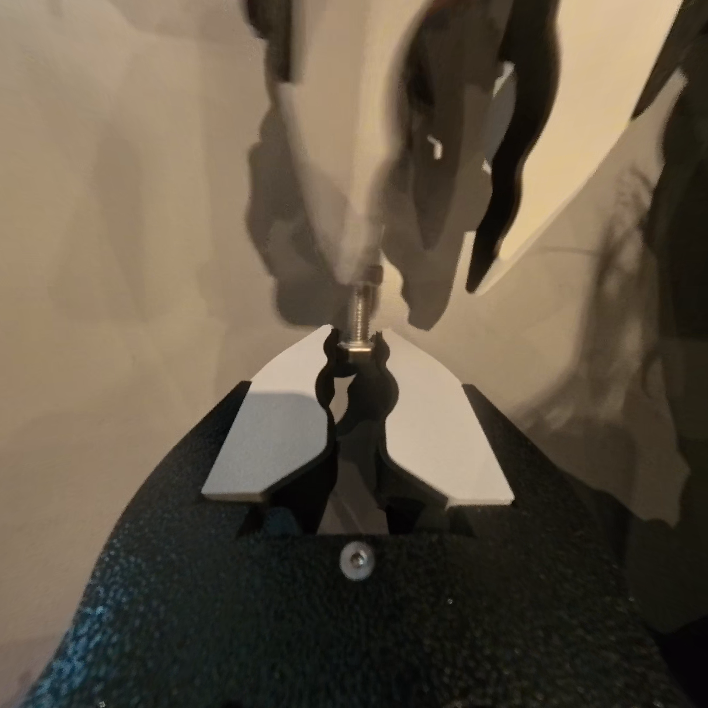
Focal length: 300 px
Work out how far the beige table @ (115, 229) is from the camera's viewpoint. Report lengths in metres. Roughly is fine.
Approximately 0.14 m
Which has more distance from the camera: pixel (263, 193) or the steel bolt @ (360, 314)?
Pixel (263, 193)
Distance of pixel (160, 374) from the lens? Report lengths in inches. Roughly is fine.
Approximately 6 in
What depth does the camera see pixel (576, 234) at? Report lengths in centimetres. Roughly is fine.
Approximately 15 cm
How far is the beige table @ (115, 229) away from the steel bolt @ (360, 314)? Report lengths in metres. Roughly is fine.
Approximately 0.12 m
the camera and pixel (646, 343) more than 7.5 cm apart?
Yes
